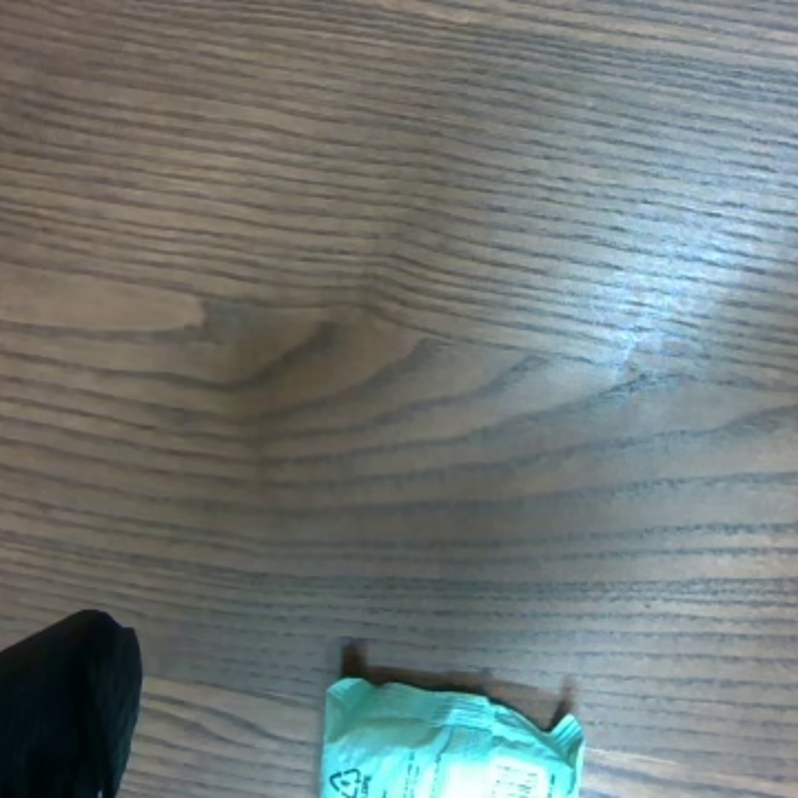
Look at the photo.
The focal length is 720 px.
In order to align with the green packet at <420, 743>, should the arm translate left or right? Left, that's it.
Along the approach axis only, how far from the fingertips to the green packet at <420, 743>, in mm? 73 mm.
